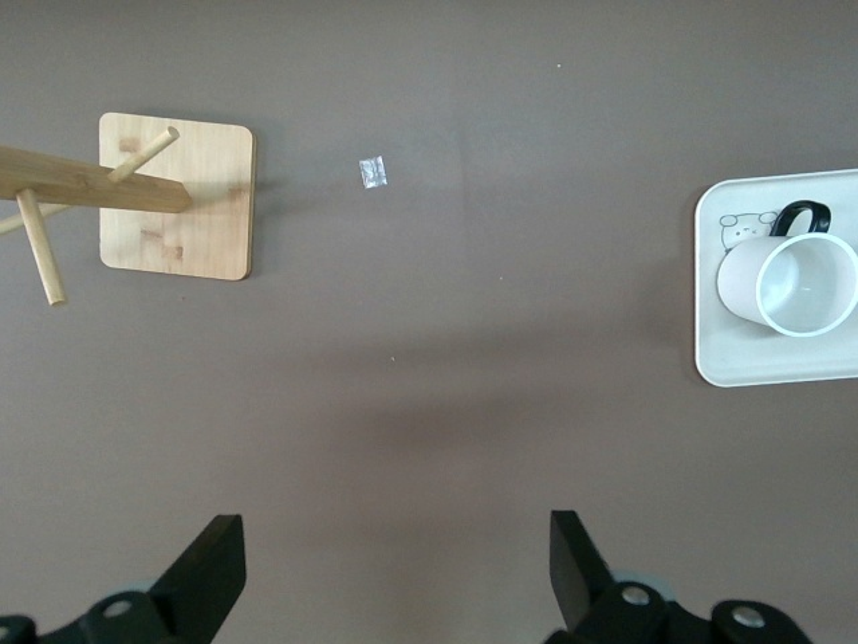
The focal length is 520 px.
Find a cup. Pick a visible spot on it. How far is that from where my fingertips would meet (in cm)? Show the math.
Where the fingertips would meet: at (401, 523), depth ≈ 16.4 cm
Cup: at (794, 285), depth ≈ 55.3 cm
Ahead = object depth - fingertip depth = 55.3 - 16.4 = 38.9 cm
Right of the fingertips ≈ 39.8 cm
Down from the fingertips ≈ -10.8 cm
Total distance = √(ahead² + right² + down²) = √(38.9² + 39.8² + (-10.8)²) = 56.7 cm
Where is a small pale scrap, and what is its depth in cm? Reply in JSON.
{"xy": [373, 173], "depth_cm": 54.5}
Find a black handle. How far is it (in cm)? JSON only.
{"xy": [821, 215], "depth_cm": 47.3}
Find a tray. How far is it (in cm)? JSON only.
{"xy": [740, 352], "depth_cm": 56.3}
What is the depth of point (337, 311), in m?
0.57
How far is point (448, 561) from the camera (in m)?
0.62
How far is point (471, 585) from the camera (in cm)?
62.3
